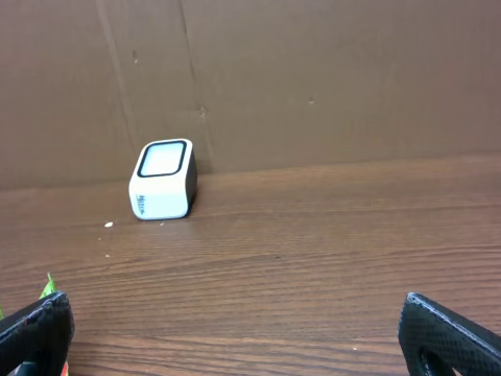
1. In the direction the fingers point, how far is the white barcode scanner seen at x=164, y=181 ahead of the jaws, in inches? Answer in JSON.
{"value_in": 15.2}
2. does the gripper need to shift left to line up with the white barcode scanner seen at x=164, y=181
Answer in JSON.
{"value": true}
